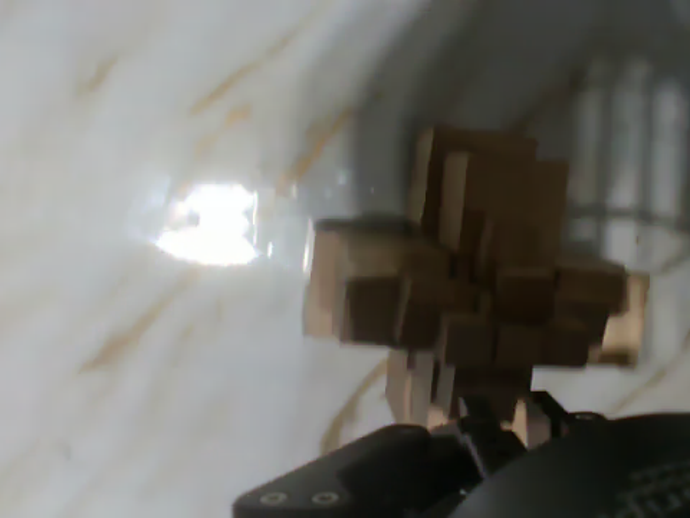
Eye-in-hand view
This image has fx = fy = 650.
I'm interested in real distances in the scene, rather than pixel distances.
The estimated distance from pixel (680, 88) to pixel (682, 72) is 0.4 in.
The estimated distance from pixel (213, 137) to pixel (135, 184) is 2.2 in.
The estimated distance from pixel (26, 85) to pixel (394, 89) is 8.2 in.
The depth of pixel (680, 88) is 15.2 in.
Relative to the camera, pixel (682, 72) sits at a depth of 15.1 in.
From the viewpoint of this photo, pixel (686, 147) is 15.6 in away.
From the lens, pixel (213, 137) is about 15.5 in away.
